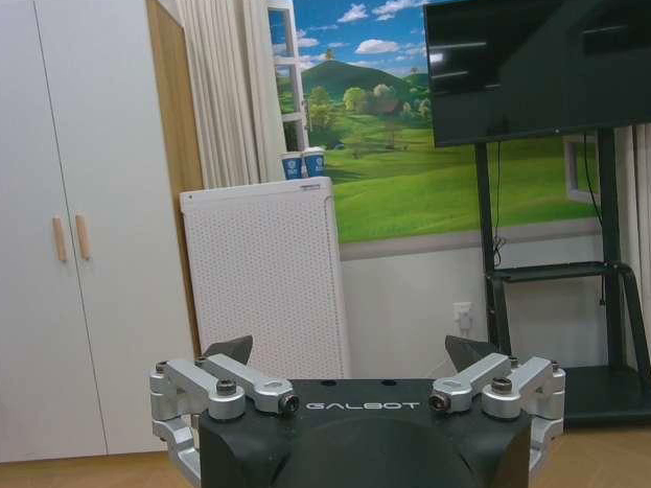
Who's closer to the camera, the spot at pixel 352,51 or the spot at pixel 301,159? The spot at pixel 301,159.
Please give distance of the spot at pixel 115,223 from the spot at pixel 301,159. Approximately 74 centimetres.
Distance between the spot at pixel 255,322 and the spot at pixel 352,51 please Approximately 130 centimetres.
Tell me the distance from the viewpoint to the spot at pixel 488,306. Approximately 185 centimetres.
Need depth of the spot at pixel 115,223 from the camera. Approximately 154 centimetres.
